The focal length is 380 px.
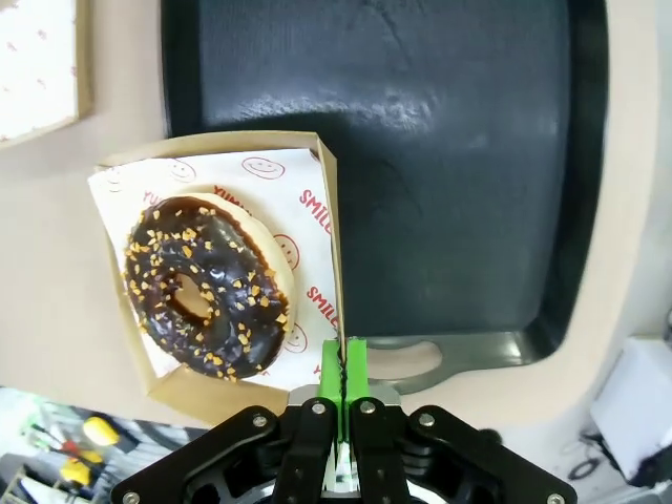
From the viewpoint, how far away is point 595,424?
1.562 metres

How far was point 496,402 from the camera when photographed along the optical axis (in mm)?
334

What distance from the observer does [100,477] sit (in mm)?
634

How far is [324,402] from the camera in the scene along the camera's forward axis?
0.108m

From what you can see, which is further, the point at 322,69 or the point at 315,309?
the point at 322,69

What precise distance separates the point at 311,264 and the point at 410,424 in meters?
0.076

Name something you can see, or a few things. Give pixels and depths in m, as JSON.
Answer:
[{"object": "cardboard box", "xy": [243, 140], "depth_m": 0.138}, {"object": "chocolate donut", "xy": [205, 289], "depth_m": 0.153}]

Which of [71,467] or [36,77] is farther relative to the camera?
[71,467]

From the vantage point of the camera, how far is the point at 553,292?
268 mm

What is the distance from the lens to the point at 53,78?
218mm

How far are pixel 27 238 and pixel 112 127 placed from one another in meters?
0.156

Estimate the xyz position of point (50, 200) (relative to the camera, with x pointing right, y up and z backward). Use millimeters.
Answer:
(-249, 54, -262)

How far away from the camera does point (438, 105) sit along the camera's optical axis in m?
0.222

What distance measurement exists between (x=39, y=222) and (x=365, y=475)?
34.9 cm

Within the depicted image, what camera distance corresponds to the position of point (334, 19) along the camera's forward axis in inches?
7.96

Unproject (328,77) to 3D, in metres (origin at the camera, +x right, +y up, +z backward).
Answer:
(-0.006, 0.115, -0.218)

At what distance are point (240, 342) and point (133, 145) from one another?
0.183m
